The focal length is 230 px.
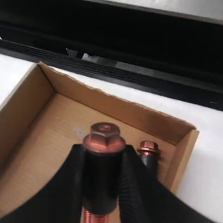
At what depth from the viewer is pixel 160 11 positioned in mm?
212

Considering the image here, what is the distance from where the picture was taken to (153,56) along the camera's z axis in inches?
9.66

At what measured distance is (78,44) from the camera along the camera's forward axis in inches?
10.59

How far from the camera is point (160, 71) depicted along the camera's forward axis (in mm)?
250

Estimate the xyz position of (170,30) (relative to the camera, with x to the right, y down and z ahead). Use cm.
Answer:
(5.5, -7.6, 20.9)

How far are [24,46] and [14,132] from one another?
0.424 feet

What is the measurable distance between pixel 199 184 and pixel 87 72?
0.516 ft

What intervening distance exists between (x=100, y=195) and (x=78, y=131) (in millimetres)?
119

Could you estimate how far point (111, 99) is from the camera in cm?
19.1

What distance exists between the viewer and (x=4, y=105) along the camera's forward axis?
0.607 ft

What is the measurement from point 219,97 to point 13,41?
26.4 centimetres

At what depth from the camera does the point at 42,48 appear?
0.286 metres

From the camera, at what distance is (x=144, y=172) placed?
90 millimetres

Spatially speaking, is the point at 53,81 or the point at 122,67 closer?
the point at 53,81

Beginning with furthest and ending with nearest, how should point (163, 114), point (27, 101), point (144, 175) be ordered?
point (27, 101) > point (163, 114) > point (144, 175)

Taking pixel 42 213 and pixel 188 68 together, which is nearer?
pixel 42 213

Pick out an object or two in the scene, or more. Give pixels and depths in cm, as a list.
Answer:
- cardboard box [7, 134]: 20.2 cm
- black sleeve [103, 165]: 10.4 cm

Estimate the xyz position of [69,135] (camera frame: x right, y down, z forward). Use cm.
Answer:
(-4.2, 2.4, 22.3)
